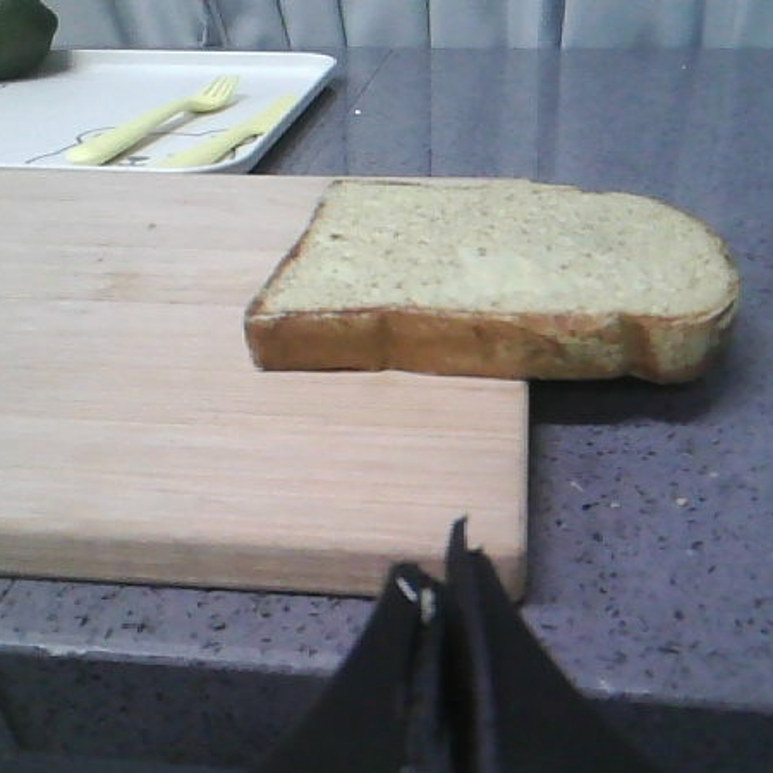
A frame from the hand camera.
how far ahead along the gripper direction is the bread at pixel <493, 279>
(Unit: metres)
About 0.154 m.

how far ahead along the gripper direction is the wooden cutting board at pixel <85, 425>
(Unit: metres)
About 0.110 m.

